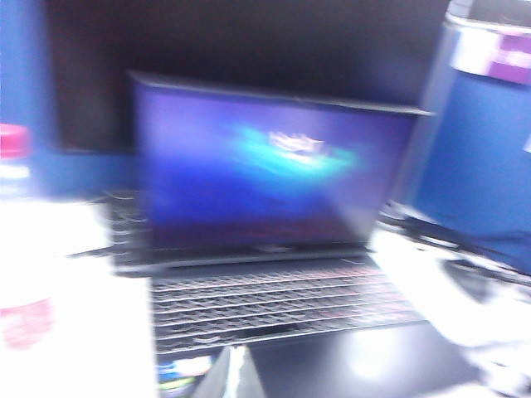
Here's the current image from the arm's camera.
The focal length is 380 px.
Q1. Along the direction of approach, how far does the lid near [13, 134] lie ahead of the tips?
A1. Ignoring sideways offset, the lid near [13, 134] is ahead of the fingertips along the approach axis by 193 mm.

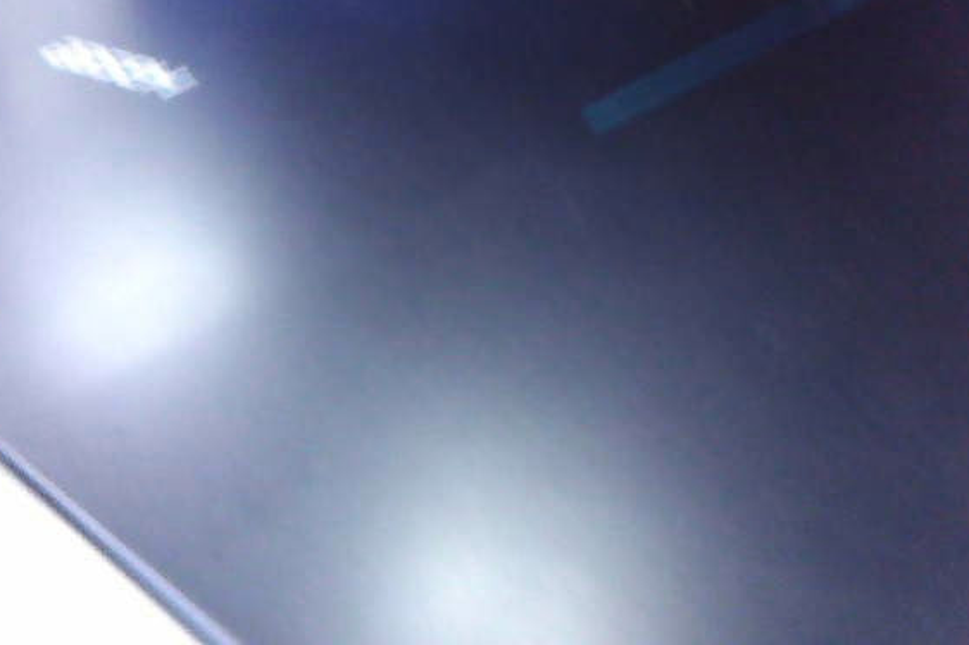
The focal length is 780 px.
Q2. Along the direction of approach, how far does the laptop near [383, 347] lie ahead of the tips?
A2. Ignoring sideways offset, the laptop near [383, 347] is ahead of the fingertips along the approach axis by 71 mm.

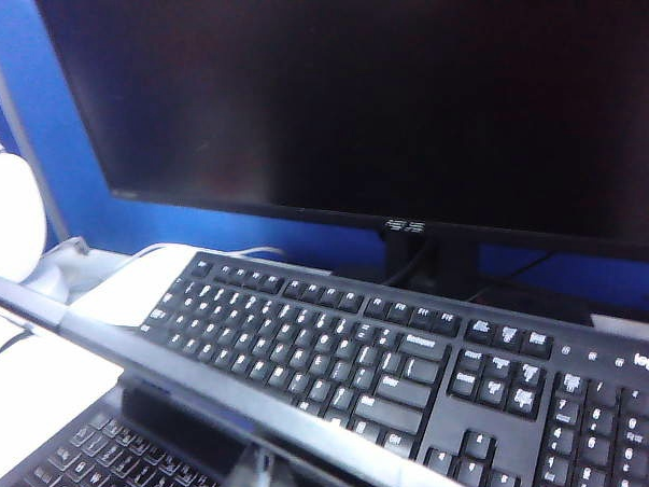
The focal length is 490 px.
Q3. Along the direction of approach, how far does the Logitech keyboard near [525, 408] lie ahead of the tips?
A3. Ignoring sideways offset, the Logitech keyboard near [525, 408] is ahead of the fingertips along the approach axis by 162 mm.

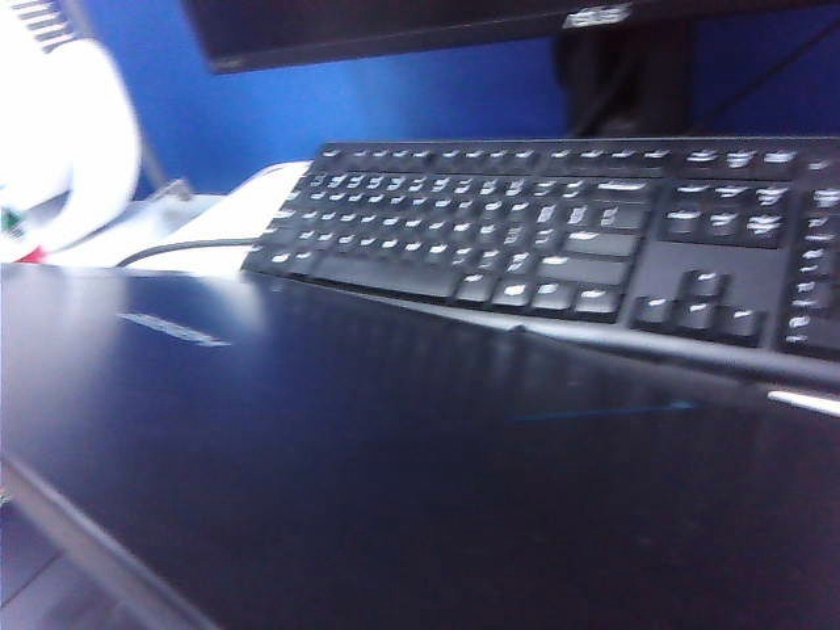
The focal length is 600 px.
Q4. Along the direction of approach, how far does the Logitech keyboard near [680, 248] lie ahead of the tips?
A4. Ignoring sideways offset, the Logitech keyboard near [680, 248] is ahead of the fingertips along the approach axis by 224 mm.

